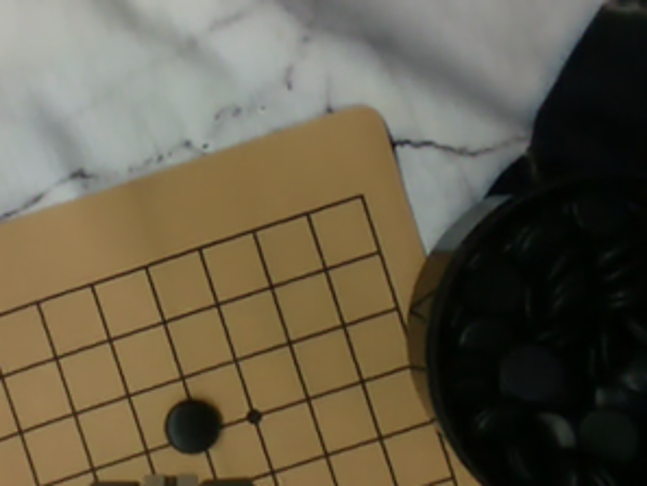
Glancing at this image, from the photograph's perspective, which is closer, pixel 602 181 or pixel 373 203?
pixel 602 181

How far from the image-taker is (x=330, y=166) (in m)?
0.391

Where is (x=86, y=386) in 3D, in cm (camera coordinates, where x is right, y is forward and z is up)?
(-9.4, 38.3, -5.7)

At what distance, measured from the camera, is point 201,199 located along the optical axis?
0.385 m

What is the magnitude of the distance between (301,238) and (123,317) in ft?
0.254

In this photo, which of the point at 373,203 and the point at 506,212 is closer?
the point at 506,212

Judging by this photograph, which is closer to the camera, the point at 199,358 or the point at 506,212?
the point at 506,212

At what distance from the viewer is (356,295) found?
1.301 feet

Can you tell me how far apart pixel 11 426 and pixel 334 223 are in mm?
151

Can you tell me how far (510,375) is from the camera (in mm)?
366

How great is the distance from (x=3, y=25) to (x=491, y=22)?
191mm

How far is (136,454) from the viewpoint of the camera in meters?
0.388

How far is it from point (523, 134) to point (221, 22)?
126 millimetres

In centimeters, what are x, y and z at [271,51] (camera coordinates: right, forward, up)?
(-2.0, 38.4, 7.5)

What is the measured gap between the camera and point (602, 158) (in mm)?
403

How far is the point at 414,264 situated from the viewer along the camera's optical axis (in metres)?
0.399

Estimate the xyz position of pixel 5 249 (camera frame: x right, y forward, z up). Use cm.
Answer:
(-12.4, 37.4, -0.3)

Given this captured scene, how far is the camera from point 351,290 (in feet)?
1.299

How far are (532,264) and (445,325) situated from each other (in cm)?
3.8

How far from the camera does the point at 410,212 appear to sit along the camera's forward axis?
0.398m

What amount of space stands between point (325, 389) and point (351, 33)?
0.141 metres
